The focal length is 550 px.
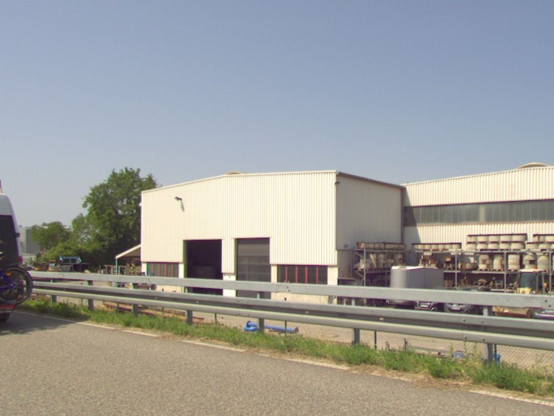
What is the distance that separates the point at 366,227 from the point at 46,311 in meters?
30.1

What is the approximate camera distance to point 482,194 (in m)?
37.3

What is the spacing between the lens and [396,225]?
133ft

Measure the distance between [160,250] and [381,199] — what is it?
18909 mm

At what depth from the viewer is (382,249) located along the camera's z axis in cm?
3613

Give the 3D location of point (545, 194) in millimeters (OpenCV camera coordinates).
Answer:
(17449, -868, 34588)

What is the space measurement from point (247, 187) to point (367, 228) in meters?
9.08

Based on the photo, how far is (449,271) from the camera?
37121 mm

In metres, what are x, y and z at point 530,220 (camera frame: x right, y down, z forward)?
(16.76, 0.79, 35.11)

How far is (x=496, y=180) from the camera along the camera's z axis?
36783mm

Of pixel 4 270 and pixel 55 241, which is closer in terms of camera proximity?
pixel 4 270

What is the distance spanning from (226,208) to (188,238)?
15.9 ft

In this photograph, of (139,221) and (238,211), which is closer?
(238,211)

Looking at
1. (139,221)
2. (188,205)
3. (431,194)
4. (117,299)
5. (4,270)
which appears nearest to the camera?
(4,270)

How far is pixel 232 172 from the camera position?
138 ft

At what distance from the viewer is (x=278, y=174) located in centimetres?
3788

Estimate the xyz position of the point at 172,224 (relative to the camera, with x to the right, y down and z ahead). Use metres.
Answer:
(-8.44, 1.39, 45.04)

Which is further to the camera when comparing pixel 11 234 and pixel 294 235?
pixel 294 235

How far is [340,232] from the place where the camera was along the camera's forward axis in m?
35.0

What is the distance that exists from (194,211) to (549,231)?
25.7m

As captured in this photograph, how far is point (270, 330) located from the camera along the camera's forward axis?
64.9 ft

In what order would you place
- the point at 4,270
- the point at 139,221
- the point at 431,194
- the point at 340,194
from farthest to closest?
the point at 139,221, the point at 431,194, the point at 340,194, the point at 4,270

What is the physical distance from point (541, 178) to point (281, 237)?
17544 mm
